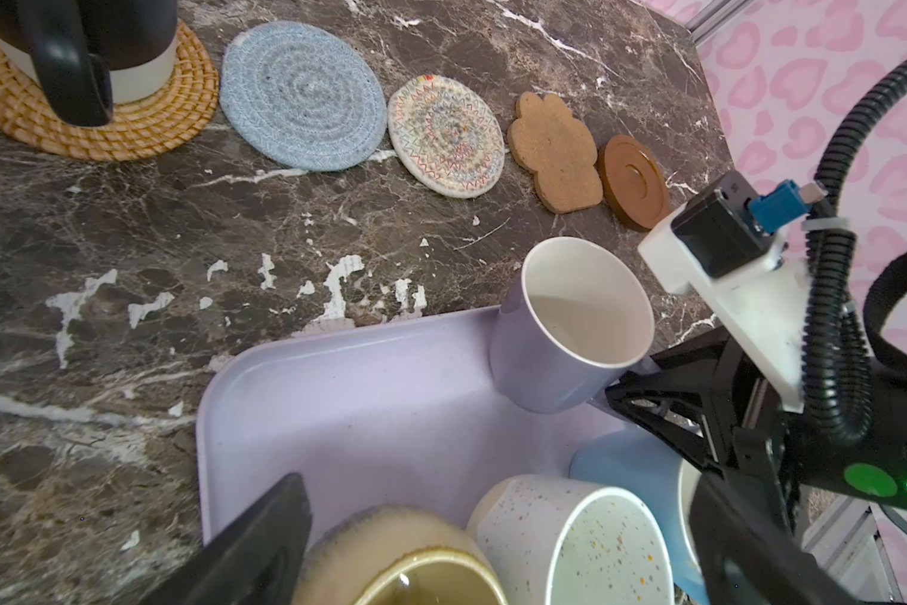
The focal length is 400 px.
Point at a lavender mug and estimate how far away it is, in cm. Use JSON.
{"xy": [572, 333], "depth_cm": 30.4}
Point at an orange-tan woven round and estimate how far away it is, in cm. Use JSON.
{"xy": [159, 122], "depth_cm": 22.5}
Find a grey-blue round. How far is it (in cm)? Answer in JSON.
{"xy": [302, 94], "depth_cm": 27.3}
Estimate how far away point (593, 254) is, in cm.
27.2
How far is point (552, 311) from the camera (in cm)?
30.1
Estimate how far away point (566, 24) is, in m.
0.49
